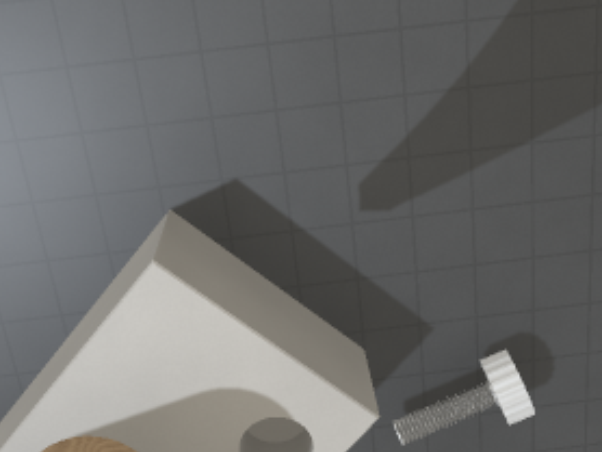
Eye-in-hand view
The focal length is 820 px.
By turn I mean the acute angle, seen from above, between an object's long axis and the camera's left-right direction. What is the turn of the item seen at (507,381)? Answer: 25 deg.
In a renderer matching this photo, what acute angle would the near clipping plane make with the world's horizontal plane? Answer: 20 deg.
